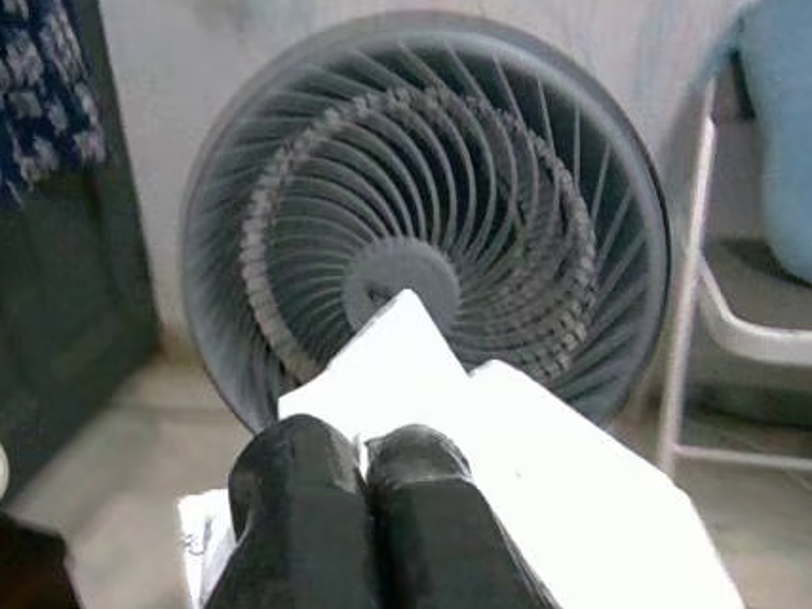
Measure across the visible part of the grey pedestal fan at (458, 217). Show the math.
Actual span ≈ 24.2 cm
Endpoints: (183, 225), (664, 212)
Apparent span = √((664 - 183)² + (225 - 212)²) = 481 px
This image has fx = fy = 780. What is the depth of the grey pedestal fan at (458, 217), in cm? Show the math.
Distance from the camera = focal length × actual span / apparent span = 780 × 24.2 / 481 = 39.2 cm
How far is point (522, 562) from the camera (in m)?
0.069
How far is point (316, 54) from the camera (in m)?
0.368
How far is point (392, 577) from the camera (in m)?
0.068
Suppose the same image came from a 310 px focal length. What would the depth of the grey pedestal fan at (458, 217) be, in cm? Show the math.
Distance from the camera = focal length × actual span / apparent span = 310 × 24.2 / 481 = 15.6 cm
